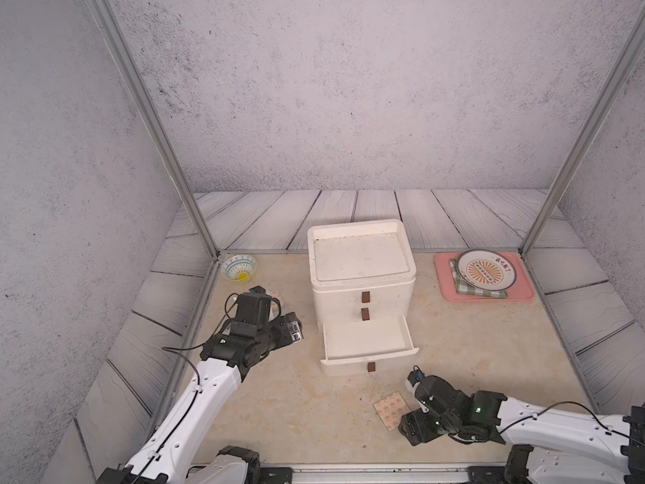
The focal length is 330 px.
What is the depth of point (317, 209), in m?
1.143
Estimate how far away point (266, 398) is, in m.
0.880
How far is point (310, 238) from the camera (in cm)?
90.2
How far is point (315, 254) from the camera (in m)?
0.903
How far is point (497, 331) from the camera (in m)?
1.016
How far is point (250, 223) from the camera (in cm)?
118.6
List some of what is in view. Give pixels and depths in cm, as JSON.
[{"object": "pink plastic tray", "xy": [445, 282], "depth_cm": 113.2}, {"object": "small patterned bowl", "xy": [239, 267], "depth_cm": 117.2}, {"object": "green checkered cloth", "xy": [462, 286], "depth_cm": 110.5}, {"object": "white patterned plate", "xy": [483, 269], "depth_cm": 116.0}]
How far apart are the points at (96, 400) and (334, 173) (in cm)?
84.0
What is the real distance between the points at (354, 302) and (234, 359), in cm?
39.4
